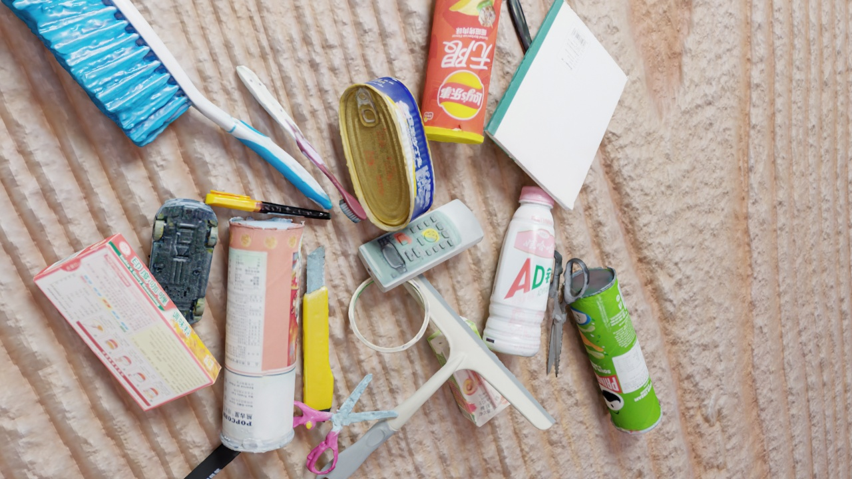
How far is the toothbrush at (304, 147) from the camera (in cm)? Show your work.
Edges: (240, 65), (361, 220)
Actual size across the view ≈ 19.1 cm
Size in pixels = sqrt((361 - 240)^2 + (220 - 65)^2) = 197 px
Focal length ≈ 610 px
Depth = focal length * actual size / size in pixels = 610 * 19.1 / 197 = 59.1 cm
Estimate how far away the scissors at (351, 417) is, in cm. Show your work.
Edges: (371, 374), (311, 471)
Actual size across the view ≈ 12.0 cm
Size in pixels = sqrt((371 - 311)^2 + (471 - 374)^2) = 114 px
Depth = focal length * actual size / size in pixels = 610 * 12.0 / 114 = 64.2 cm
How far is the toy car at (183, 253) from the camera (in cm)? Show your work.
Edges: (210, 206), (187, 321)
Actual size across the view ≈ 10.7 cm
Size in pixels = sqrt((210 - 187)^2 + (321 - 206)^2) = 117 px
Depth = focal length * actual size / size in pixels = 610 * 10.7 / 117 = 55.8 cm
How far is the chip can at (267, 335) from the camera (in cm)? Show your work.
Edges: (266, 220), (257, 452)
Actual size across the view ≈ 22.3 cm
Size in pixels = sqrt((266 - 257)^2 + (452 - 220)^2) = 232 px
Depth = focal length * actual size / size in pixels = 610 * 22.3 / 232 = 58.6 cm
